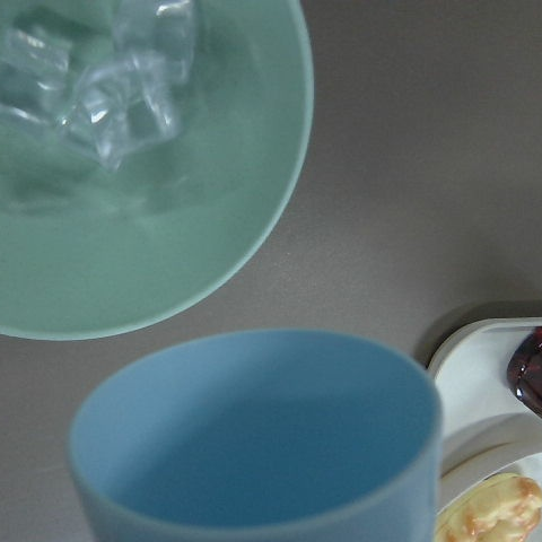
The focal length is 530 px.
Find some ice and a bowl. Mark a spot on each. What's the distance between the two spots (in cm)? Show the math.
Ice: at (147, 25), depth: about 19.5 cm
Bowl: at (6, 232), depth: about 20.3 cm
Difference across the image: about 9.4 cm
Depth difference = 20.3 - 19.5 = 0.8 cm
Total distance = sqrt(difference across the image^2 + depth difference^2) = sqrt(9.4^2 + 0.8^2) = 9.4 cm
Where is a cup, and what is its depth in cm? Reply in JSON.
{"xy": [174, 445], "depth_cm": 16.4}
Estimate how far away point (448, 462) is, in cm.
39.4
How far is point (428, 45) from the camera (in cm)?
23.9
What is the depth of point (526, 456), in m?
0.393
